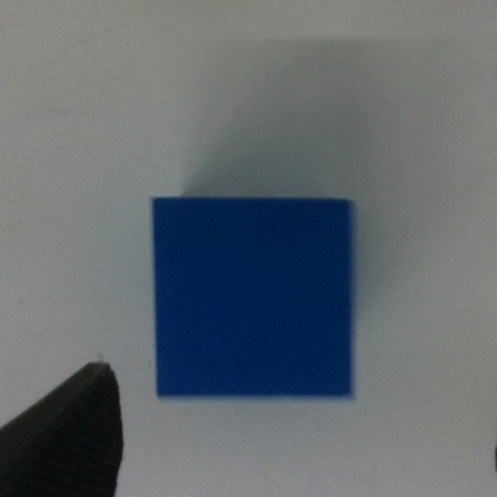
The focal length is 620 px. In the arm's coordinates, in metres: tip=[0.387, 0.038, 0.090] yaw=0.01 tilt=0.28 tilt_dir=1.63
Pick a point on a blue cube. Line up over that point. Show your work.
Blue cube: at (251, 253)
Where the gripper would land: (304, 367)
Error right in the image ≈ -0.014 m
Error up in the image ≈ 0.027 m
Image right, in the arm's axes = (cos(yaw), sin(yaw)) = (cos(0.01), sin(0.01)) = (1.000, 0.010)
Image up, in the arm's axes = (-sin(yaw), cos(yaw)) = (-0.010, 1.000)
Move = error right × image right + error up × image up = -0.014 × (1.000, 0.010) + 0.027 × (-0.010, 1.000) = (-0.014, 0.027) m
New position = tip + move = (0.387, 0.038) + (-0.014, 0.027) = (0.373, 0.065) m
Length of the move = √((-0.014)² + 0.027²) = 0.030 m
Lined up to begin with (within 0.02 m)? 0.030 ≥ 0.02, so no
